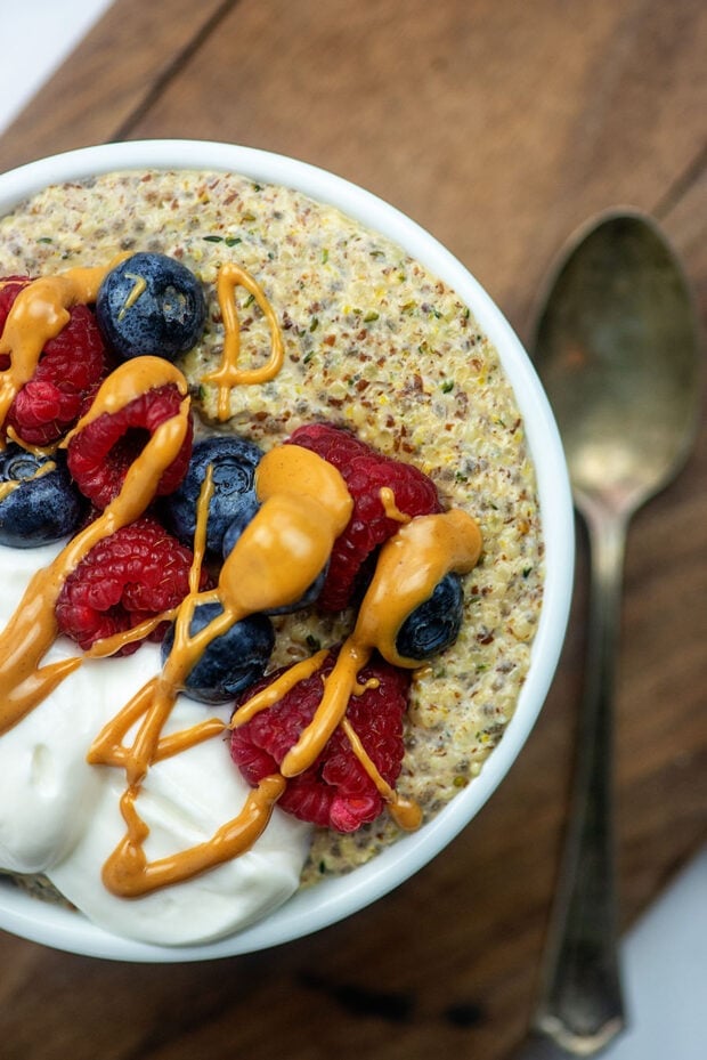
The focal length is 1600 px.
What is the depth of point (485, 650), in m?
0.234
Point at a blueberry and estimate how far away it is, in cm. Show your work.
Location: (225, 487)
Endpoints: (184, 542), (241, 438)
Span in pixels = √((241 - 184)² + (542 - 438)²) = 119 px
Actual span ≈ 1.7 cm
Depth = focal length × actual span / span in pixels = 1600 × 1.7 / 119 = 22.9 cm
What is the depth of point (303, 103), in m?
0.290
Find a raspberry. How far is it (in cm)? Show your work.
Location: (366, 506)
Endpoints: (346, 606), (364, 444)
Span in pixels = √((364 - 346)² + (606 - 444)²) = 163 px
Actual span ≈ 2.2 cm
Depth = focal length × actual span / span in pixels = 1600 × 2.2 / 163 = 21.6 cm
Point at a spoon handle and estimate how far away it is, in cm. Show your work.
Location: (588, 832)
Endpoints: (570, 1056), (607, 512)
Span in pixels = √((607 - 570)² + (1056 - 512)²) = 545 px
Actual span ≈ 9.9 cm
Depth = focal length × actual span / span in pixels = 1600 × 9.9 / 545 = 29.1 cm
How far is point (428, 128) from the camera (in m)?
0.290
